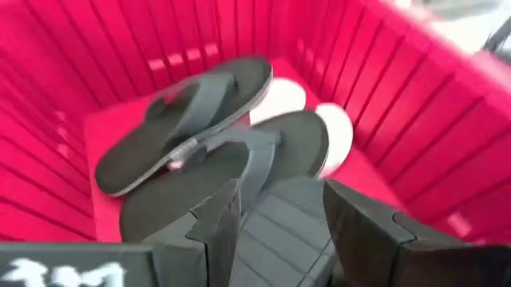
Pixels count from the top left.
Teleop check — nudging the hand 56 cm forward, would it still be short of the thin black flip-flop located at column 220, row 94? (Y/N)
N.
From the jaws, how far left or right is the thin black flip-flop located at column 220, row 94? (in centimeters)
5.7 to the left
